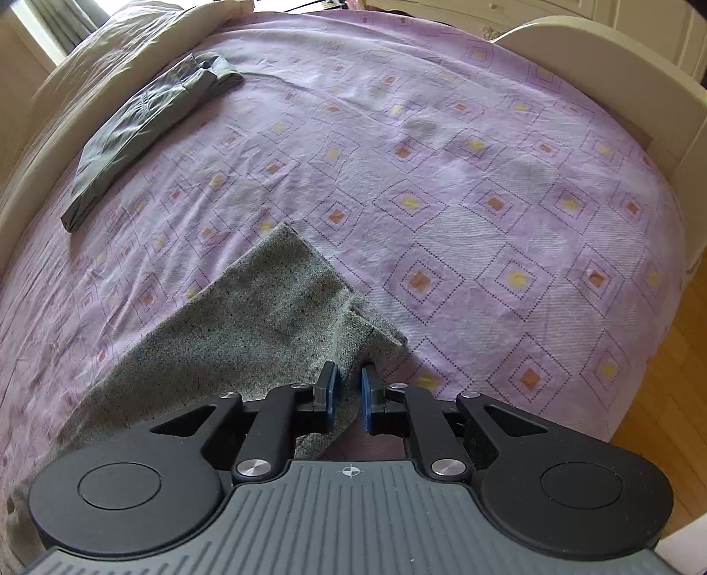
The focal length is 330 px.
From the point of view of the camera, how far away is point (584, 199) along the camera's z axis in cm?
18.8

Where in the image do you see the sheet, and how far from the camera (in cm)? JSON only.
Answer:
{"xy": [486, 176], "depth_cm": 21.4}

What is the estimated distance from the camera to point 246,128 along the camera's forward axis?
0.308 meters

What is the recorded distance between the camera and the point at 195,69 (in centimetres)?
39.4

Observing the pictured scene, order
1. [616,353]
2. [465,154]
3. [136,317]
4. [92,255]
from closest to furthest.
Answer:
[616,353] < [465,154] < [136,317] < [92,255]

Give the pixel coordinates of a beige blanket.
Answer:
[89, 57]

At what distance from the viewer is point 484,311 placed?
177 mm

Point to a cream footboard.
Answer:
(619,74)

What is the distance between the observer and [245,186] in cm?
27.3

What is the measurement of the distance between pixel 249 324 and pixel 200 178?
0.199 meters

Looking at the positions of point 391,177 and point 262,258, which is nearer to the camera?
point 262,258

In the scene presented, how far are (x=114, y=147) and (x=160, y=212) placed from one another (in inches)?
8.24

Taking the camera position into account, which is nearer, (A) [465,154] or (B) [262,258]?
(B) [262,258]

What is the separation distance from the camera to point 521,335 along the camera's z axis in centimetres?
16.7

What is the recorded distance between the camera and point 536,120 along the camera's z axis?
0.740 feet

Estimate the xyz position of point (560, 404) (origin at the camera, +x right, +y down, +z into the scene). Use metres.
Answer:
(0.120, 0.061, 0.152)

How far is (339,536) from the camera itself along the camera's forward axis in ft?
0.134

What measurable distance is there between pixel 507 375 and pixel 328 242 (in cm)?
14.6

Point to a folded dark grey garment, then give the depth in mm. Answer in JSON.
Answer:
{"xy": [146, 124], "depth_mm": 344}

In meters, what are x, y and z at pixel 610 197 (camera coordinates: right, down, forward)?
(0.196, -0.074, 0.183)

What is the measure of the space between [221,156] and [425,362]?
0.915 feet
